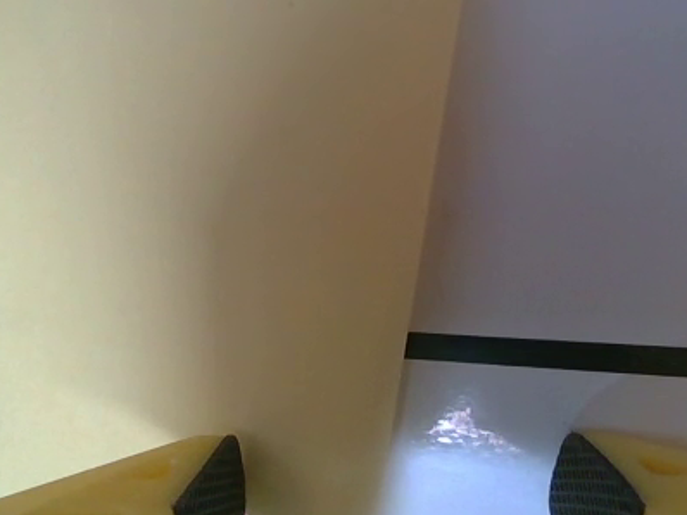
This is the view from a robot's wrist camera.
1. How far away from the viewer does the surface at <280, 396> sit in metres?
Approximately 0.106 meters.
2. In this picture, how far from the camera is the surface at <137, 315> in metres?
It's about 0.110 meters away.
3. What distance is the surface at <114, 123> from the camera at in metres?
Close to 0.100 meters.
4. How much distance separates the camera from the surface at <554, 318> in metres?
It's about 0.087 meters away.
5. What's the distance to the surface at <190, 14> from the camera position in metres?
Looks like 0.090 meters.
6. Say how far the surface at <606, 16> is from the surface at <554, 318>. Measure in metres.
Just about 0.038 meters.
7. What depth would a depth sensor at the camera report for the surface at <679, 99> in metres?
Approximately 0.074 meters.
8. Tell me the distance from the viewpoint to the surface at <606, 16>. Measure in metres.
The depth is 0.073 meters.
